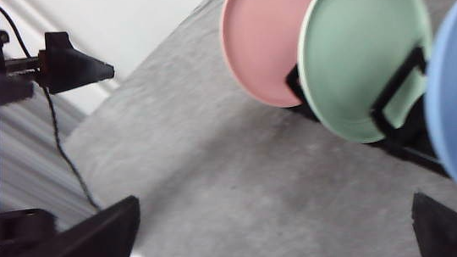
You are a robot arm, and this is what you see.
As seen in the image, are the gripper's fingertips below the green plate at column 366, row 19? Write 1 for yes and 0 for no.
1.
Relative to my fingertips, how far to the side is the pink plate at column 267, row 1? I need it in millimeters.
Should be 11 mm left.
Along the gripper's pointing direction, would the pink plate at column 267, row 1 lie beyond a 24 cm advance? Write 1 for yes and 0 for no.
1
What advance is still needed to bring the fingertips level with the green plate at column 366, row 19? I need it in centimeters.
34.2 cm.
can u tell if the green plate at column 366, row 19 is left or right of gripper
Right, judging by the image.
